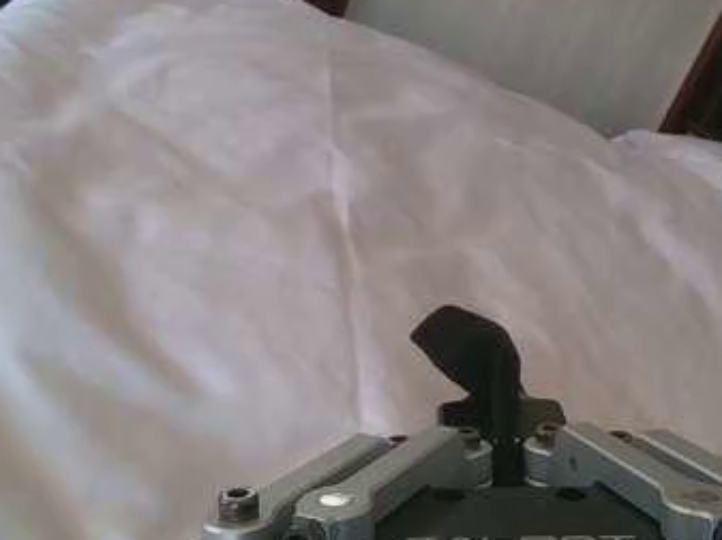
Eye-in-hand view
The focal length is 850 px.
Prompt: I want the one farther from the camera, the sheet @ (x=187, y=189) or the spot at (x=88, y=7). Answer in a sentence.
Response: Between the sheet @ (x=187, y=189) and the spot at (x=88, y=7), the object deeper in the scene is the spot at (x=88, y=7).

Prompt: Determine the additional camera distance of the spot at (x=665, y=301) over the spot at (x=275, y=322). Answer in a sentence.
Response: From the viewpoint, the spot at (x=665, y=301) is farther than the spot at (x=275, y=322) by approximately 0.290 metres.

Prompt: How far off is the spot at (x=425, y=406) from the sheet @ (x=187, y=189)? Answer in a sentence.
Response: The distance separating the sheet @ (x=187, y=189) and the spot at (x=425, y=406) is roughly 0.229 metres.

Prompt: depth from camera for the spot at (x=311, y=262)
Answer in a sentence.
Response: In camera coordinates, the spot at (x=311, y=262) has a depth of 0.506 metres.

Prompt: What's the distance to the spot at (x=425, y=406) from the camera position? Answer in a sentence.
Response: The distance between the lens and the spot at (x=425, y=406) is 0.423 metres.

